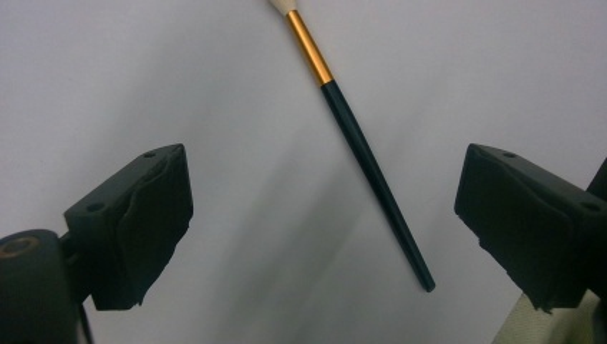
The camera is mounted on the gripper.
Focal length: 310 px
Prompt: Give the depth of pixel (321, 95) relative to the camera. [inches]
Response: About 5.8 inches.

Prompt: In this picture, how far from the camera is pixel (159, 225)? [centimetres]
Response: About 7.8 centimetres.

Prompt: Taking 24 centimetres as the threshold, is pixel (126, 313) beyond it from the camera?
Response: No.

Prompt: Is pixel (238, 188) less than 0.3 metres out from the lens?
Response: Yes.

